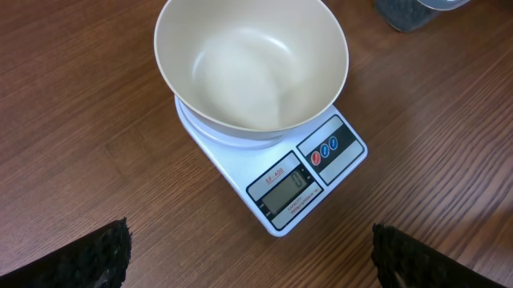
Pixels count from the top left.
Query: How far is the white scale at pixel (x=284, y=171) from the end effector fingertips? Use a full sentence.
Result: Measured at the fingertips, my distance to the white scale is 18.3cm.
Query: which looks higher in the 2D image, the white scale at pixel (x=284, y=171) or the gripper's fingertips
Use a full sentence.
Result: In the 2D image, the white scale at pixel (x=284, y=171) appears higher than the gripper's fingertips.
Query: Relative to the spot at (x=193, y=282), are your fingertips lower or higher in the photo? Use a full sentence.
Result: The fingertips are higher in the photo.
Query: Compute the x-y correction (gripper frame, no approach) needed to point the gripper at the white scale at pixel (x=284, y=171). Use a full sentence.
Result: The sideways and vertical offset from the gripper's axis to the white scale at pixel (x=284, y=171) is 2.9cm to the right and 7.5cm down.
